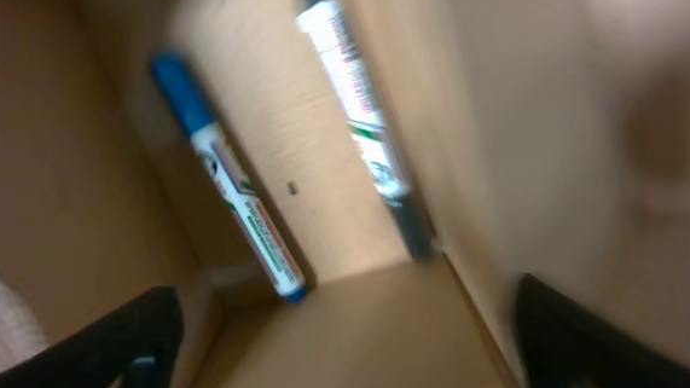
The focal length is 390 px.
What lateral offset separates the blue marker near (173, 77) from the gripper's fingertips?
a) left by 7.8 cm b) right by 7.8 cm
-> a)
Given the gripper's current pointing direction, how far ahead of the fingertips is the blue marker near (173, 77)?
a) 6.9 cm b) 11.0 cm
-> b)
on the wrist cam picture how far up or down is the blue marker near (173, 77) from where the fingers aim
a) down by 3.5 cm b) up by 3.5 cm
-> b)
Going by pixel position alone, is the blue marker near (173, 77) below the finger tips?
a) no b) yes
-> a)
